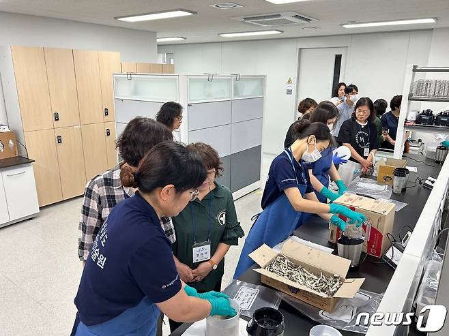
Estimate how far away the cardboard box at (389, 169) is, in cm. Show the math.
Endpoints: (377, 166), (406, 166)
Real size ≈ 25.6 cm
Apparent size = 406 − 377 = 29 px
Focal length ≈ 330 px
Depth = focal length × real size ÷ apparent size = 330 × 25.6 ÷ 29 = 291.3 cm
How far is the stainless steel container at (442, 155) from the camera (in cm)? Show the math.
Endpoints: (441, 145), (441, 163)
Real size ≈ 20.3 cm
Apparent size = 163 − 145 = 18 px
Depth = focal length × real size ÷ apparent size = 330 × 20.3 ÷ 18 = 372.2 cm
